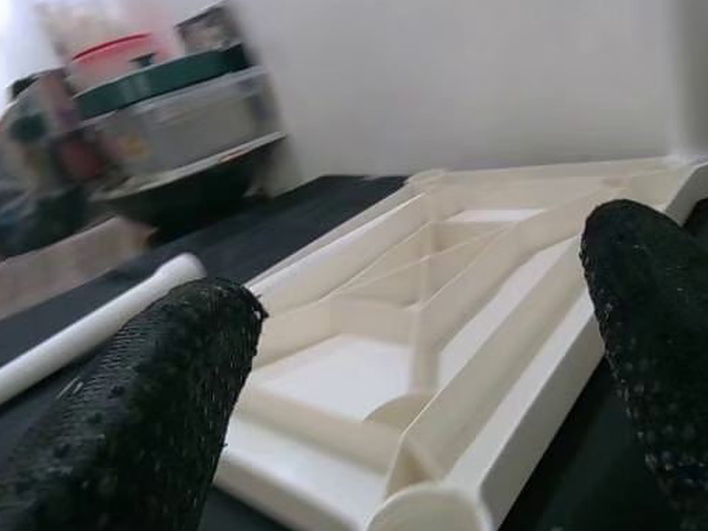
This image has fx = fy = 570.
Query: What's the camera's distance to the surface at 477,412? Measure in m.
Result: 0.322 metres
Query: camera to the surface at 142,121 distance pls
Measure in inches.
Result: 41.6 inches
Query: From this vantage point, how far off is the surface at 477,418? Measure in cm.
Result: 31.8 centimetres
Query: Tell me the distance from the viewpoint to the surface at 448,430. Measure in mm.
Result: 308 millimetres
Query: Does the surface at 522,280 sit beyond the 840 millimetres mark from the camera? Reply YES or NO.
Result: NO
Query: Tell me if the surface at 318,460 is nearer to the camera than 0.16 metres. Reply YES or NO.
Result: NO
